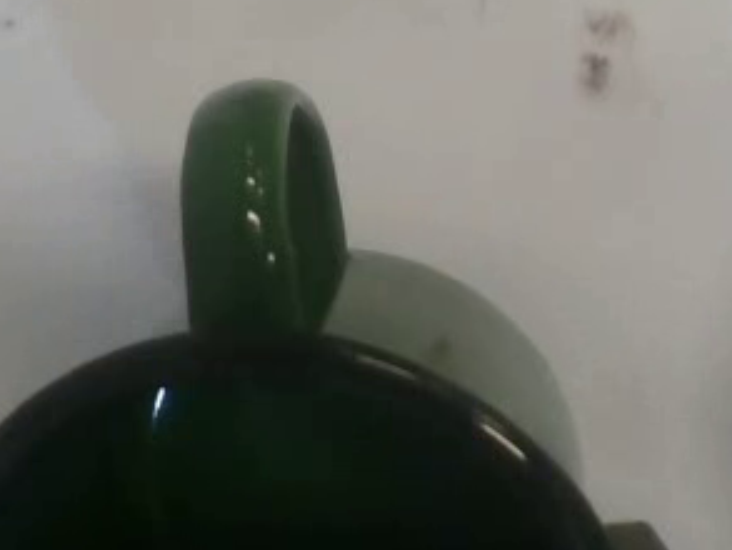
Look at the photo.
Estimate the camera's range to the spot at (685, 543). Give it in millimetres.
292 mm.
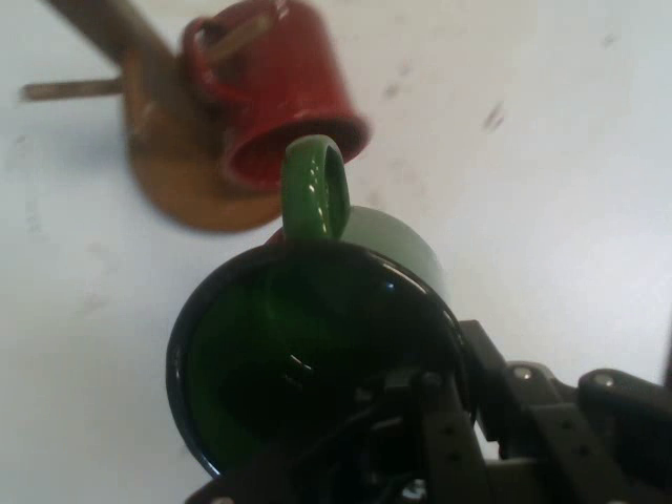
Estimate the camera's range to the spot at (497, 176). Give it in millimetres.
464 mm.
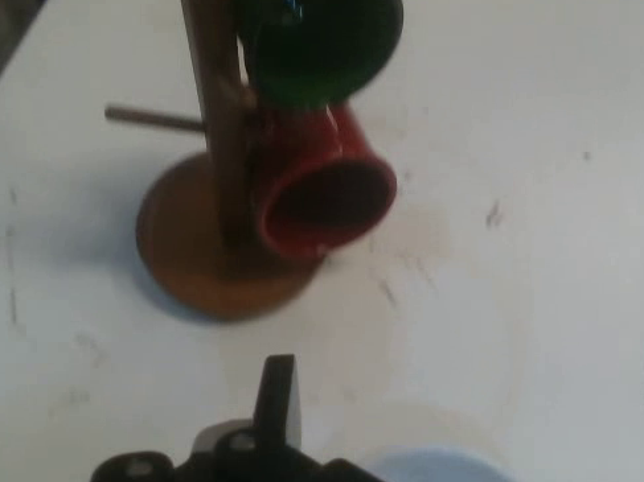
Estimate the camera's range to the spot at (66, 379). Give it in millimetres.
542 mm.
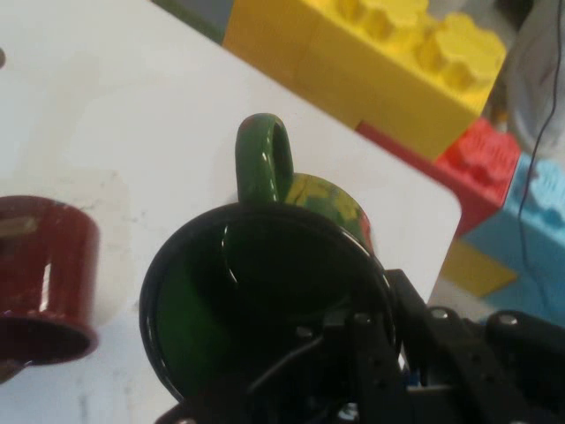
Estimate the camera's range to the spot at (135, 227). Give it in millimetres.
484 mm.
